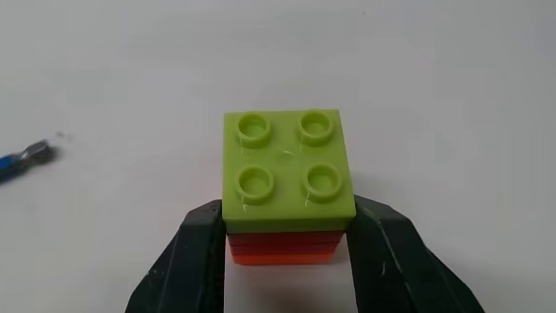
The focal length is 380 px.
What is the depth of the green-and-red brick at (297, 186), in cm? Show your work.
Physical size ≈ 3.0 cm
Edge pixels: (223, 188), (351, 185)
Apparent size = sqrt((351 - 223)^2 + (188 - 185)^2) = 128 px
Depth = focal length * physical size / apparent size = 380 * 3.0 / 128 = 8.9 cm
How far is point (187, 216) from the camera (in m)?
0.083
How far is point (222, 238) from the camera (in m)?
0.085
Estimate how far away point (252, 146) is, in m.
0.091
